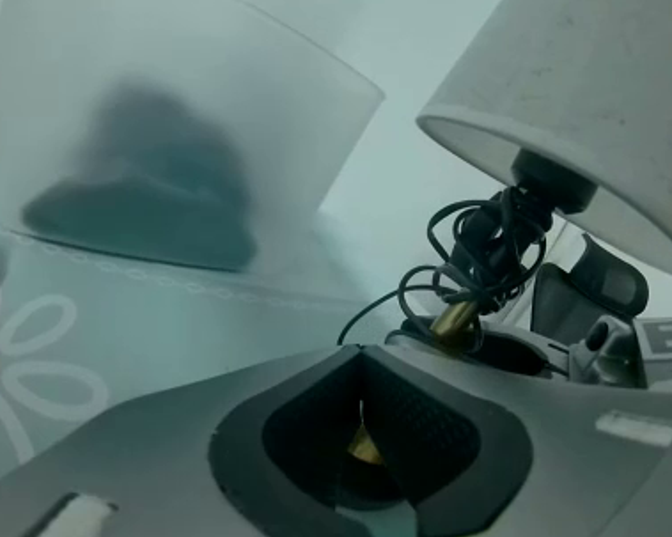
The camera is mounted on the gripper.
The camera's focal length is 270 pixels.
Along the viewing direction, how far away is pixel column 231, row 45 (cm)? Approx. 13.6 cm.
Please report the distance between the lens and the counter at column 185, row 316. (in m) Approx. 0.216 m.
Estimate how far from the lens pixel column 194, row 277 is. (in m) Approx. 0.252 m.
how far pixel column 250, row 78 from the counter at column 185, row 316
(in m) Approx. 0.199 m.
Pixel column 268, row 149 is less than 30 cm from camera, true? Yes.
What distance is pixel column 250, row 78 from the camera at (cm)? Approx. 16.0 cm.
